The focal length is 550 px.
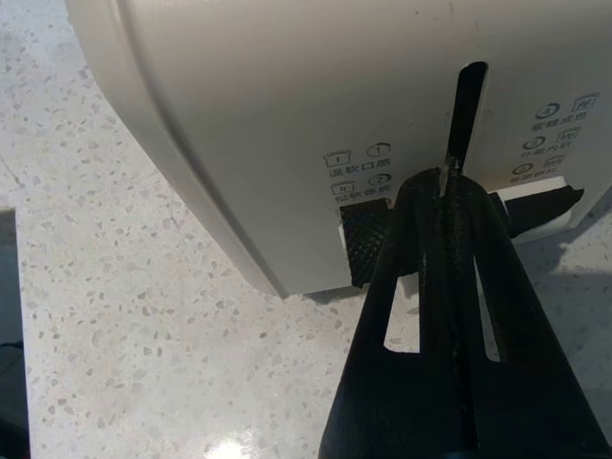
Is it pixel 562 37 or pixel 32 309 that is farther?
pixel 32 309

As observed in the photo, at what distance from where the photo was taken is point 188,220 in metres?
0.249

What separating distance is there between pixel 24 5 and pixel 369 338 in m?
0.280

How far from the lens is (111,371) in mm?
235

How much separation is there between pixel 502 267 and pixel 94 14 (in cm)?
7.8

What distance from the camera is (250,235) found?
13.3cm

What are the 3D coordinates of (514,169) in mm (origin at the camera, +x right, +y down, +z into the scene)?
(47, -14, 118)

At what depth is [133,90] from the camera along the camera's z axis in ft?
0.297

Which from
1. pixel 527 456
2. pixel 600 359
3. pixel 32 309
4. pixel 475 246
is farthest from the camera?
pixel 32 309

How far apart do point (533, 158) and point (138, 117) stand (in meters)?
0.080

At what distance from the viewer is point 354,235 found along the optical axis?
123 mm

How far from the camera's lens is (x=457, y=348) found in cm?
8.2

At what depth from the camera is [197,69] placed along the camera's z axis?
8.6 centimetres

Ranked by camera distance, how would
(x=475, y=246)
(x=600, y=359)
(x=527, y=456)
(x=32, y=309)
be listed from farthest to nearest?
(x=32, y=309) → (x=600, y=359) → (x=475, y=246) → (x=527, y=456)

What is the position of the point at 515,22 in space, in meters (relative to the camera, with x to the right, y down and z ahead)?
(0.032, -0.032, 0.079)

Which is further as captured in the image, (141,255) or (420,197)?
(141,255)

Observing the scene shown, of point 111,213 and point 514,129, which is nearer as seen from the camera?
point 514,129

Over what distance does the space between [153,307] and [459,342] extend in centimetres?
18.1

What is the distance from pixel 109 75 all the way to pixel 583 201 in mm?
122

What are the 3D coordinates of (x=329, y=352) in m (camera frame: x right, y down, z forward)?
(0.010, 0.051, 0.227)

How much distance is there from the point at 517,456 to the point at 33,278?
23.3cm

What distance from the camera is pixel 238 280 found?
9.42 inches

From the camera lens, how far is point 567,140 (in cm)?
10.9
